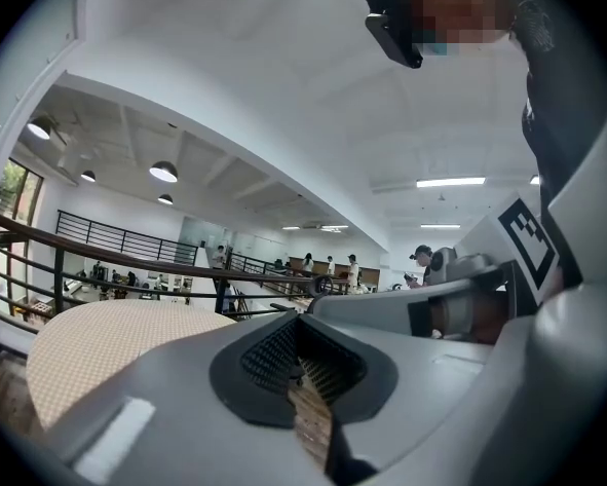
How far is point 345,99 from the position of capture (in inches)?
78.66

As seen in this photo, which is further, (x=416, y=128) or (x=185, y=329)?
(x=416, y=128)

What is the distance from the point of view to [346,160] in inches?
130.02

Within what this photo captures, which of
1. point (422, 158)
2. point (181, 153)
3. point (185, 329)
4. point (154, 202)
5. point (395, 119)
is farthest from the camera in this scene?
point (154, 202)

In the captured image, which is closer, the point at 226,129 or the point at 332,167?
the point at 226,129

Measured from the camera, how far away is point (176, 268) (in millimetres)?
1030

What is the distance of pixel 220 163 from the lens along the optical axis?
4.34 metres

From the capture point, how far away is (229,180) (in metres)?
5.38

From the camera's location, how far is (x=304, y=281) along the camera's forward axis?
2.24 meters

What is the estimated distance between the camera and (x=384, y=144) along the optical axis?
2790mm

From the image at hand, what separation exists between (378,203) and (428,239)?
2779mm

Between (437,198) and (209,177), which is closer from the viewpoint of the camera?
(437,198)

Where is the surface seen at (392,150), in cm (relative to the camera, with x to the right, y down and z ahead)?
(203.0, -205.7, 288.8)

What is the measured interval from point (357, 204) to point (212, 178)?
5.51 m

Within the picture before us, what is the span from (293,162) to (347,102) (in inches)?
64.67

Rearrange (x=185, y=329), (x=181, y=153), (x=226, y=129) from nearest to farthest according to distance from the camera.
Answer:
(x=185, y=329), (x=226, y=129), (x=181, y=153)

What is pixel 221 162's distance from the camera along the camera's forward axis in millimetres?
4282

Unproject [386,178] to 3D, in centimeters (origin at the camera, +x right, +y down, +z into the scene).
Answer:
(233.2, -178.5, 383.2)

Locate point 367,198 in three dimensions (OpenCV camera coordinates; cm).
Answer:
(185.0, -126.9, 420.8)

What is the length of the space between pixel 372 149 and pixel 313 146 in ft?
5.33

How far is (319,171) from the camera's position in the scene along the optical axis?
7.991 ft

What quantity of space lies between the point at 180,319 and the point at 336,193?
285.0cm

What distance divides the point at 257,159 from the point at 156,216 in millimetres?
6587
